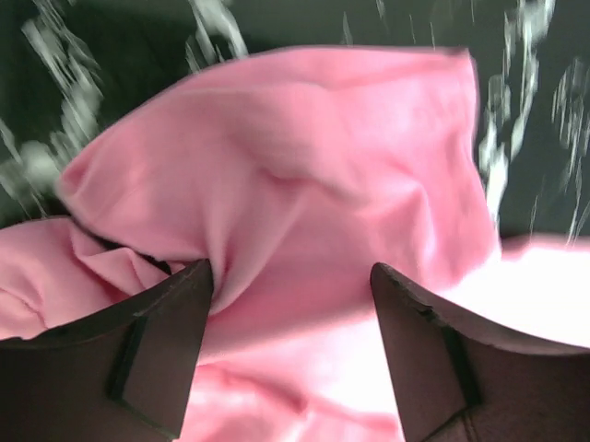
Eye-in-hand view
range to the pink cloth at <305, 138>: 5.2 inches.
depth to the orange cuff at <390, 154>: No orange cuff in view.
